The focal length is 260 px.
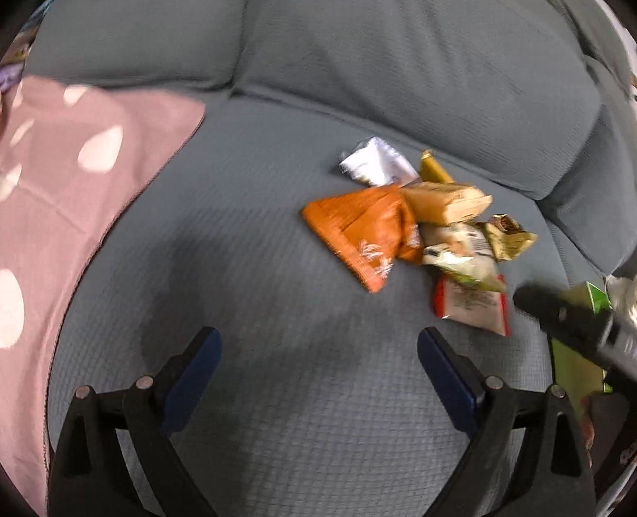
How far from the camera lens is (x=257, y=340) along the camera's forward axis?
15.9cm

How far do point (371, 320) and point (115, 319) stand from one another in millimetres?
194

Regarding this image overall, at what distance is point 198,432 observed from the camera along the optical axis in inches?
4.61

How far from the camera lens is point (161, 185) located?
0.209m

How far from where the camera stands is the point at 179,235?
0.186m

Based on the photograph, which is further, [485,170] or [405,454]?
[485,170]

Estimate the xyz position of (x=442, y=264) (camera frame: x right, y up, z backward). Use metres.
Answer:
(0.098, -0.004, -0.184)

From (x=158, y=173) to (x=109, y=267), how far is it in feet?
0.373

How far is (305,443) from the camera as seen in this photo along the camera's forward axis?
0.422ft

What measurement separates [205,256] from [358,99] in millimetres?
294

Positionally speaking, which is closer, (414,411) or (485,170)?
(414,411)

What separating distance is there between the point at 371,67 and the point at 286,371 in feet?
1.177

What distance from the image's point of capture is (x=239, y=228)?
0.663 ft

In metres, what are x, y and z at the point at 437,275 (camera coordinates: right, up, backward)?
(0.113, -0.016, -0.222)

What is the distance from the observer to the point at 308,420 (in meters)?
0.137

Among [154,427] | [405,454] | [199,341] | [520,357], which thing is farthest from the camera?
[520,357]

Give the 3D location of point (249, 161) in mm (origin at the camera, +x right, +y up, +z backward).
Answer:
(-73, 102, -249)

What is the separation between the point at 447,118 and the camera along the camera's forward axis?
0.296 m

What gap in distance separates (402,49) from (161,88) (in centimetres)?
35.9

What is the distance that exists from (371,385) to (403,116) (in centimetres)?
34.4

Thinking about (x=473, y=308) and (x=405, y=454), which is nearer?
(x=405, y=454)

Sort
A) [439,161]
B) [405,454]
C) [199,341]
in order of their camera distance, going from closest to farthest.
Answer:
[199,341] → [405,454] → [439,161]

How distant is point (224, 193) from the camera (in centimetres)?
21.8
